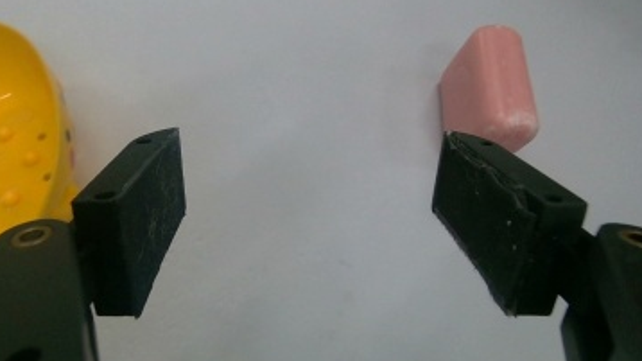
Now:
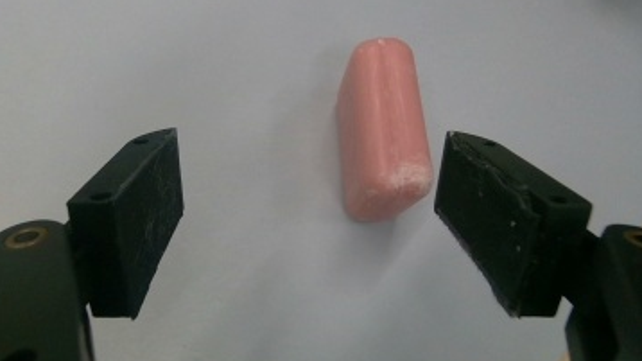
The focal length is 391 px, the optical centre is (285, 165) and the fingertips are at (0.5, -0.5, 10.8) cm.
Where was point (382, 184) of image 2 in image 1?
[501, 122]
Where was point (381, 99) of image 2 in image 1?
[498, 65]
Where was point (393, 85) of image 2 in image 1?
[508, 57]
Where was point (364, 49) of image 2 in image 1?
[483, 31]
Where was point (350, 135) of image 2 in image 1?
[462, 96]
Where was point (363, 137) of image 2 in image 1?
[481, 91]
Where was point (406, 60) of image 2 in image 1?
[517, 43]
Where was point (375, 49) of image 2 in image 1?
[493, 32]
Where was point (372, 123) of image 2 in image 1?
[491, 81]
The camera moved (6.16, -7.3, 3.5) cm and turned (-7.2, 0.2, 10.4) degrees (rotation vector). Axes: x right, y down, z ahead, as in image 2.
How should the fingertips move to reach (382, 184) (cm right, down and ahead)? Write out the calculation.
In image 1: (501, 122)
Lens distortion: small
Without the rotation = (501, 122) rotated by (7.2, -0.2, -10.4) degrees = (489, 32)
Disparity in y = 32 - 184 = -152 px
Pixels from centre = 32 - 165 = -133 px
Depth = (focal length · move down - pixels from centre · move ahead) / disparity = (391 · (-7.3) - (-133) · 3.5) / (-152) = (-2854.3 - (-465.5)) / (-152) = -2388.8 / (-152) = 15.7 cm
Right of the camera = (x - centre x) · depth / focal length = (382 - 285) · 15.7 / 391 = 3.9 cm
Down from the camera = (y - centre y) · depth / focal length = (184 - 165) · 15.7 / 391 = 0.8 cm
From the fingertips = (right, down, depth) - fingertips = (3.9, 0.8, 15.7) - (0.5, -0.5, 10.8) = (3.4, 1.3, 4.9) cm
Between the fingers? no
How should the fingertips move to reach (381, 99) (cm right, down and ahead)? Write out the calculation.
In image 1: (498, 65)
Lens distortion: small
Without the rotation = (498, 65) rotated by (7.2, -0.2, -10.4) degrees = (479, -28)
Disparity in y = -28 - 99 = -127 px
Pixels from centre = -28 - 165 = -193 px
Depth = (focal length · move down - pixels from centre · move ahead) / disparity = (391 · (-7.3) - (-193) · 3.5) / (-127) = (-2854.3 - (-675.5)) / (-127) = -2178.8 / (-127) = 17.2 cm
Right of the camera = (x - centre x) · depth / focal length = (381 - 285) · 17.2 / 391 = 4.2 cm
Down from the camera = (y - centre y) · depth / focal length = (99 - 165) · 17.2 / 391 = -2.9 cm
From the fingertips = (right, down, depth) - fingertips = (4.2, -2.9, 17.2) - (0.5, -0.5, 10.8) = (3.7, -2.4, 6.4) cm
Between the fingers? no
